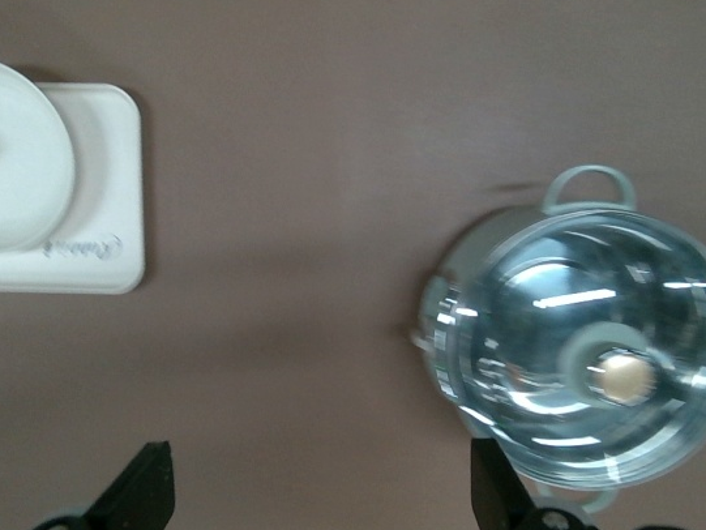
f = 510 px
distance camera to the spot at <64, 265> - 55.4 cm
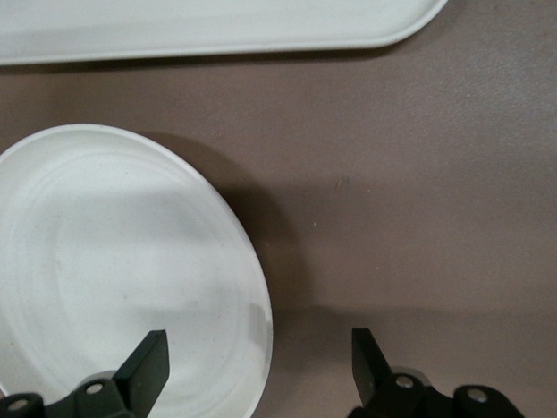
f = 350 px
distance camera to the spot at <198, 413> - 19.6 cm
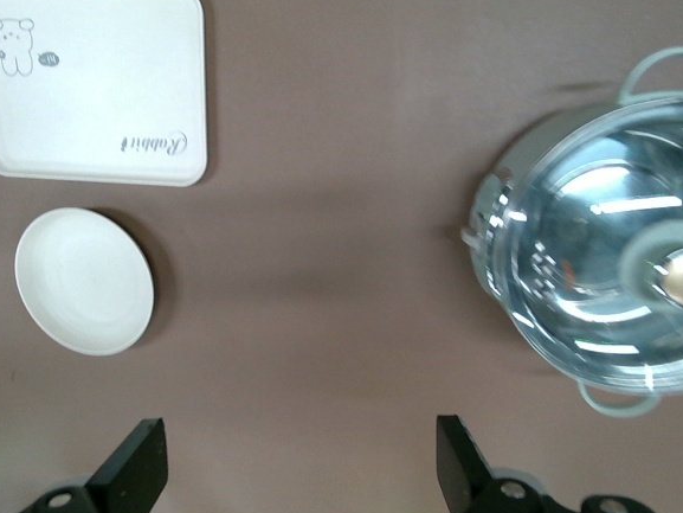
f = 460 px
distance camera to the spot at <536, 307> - 41.9 cm
